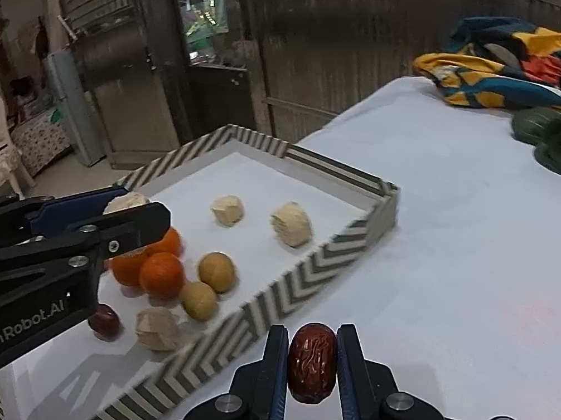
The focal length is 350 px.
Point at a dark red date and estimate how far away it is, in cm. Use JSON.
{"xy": [313, 348], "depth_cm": 11.1}
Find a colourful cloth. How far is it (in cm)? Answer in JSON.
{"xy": [517, 59], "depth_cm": 44.0}
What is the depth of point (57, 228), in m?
0.14
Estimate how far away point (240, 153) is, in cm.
38.3
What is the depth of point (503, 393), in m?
0.16
